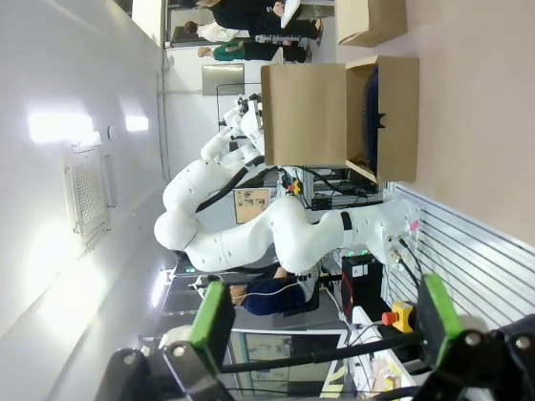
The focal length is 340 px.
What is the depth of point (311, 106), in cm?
83.0
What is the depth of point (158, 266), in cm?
440.8
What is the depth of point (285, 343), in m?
0.94
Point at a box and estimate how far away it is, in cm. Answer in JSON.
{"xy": [312, 102], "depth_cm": 82.6}
